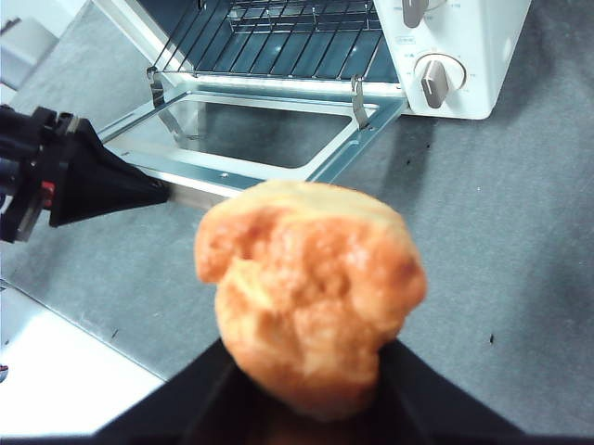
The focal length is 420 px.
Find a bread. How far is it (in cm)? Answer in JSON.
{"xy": [314, 263], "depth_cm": 7.9}
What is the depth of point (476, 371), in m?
0.282
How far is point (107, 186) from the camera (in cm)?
33.0
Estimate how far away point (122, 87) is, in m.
0.631
